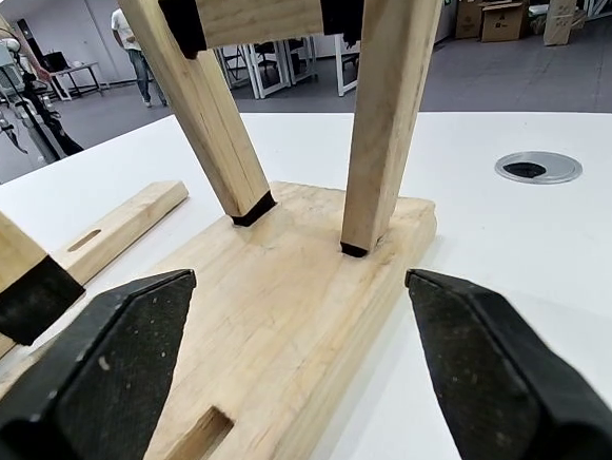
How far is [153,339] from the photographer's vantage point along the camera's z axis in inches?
2.91

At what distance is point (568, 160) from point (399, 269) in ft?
0.692

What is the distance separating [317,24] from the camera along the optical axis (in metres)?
0.153

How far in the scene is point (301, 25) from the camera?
0.157 metres

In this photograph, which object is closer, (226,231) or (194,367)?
(194,367)

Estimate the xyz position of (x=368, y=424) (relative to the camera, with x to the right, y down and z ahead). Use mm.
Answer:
(27, 86, 134)

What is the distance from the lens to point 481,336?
60mm

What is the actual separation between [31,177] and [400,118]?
0.647 m

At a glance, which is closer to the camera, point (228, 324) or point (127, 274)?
point (228, 324)

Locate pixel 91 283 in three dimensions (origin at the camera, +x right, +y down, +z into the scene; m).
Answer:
(-0.175, 0.044, 0.257)

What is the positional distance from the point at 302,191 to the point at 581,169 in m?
0.226

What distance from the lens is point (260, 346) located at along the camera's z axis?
0.468 feet

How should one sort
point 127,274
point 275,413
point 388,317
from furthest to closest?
1. point 127,274
2. point 388,317
3. point 275,413

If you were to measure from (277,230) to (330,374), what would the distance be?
0.112 meters

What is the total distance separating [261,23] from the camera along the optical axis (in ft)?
0.546

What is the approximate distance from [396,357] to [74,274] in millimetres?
247

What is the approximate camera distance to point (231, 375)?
0.438 ft

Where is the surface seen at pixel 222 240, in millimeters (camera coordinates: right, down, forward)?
(-59, 7, 226)

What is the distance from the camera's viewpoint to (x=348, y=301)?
0.156 m

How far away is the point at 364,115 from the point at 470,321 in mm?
111

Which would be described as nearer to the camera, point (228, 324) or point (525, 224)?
point (228, 324)

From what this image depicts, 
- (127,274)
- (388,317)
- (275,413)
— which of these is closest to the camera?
(275,413)

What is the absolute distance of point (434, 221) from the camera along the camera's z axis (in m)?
0.224
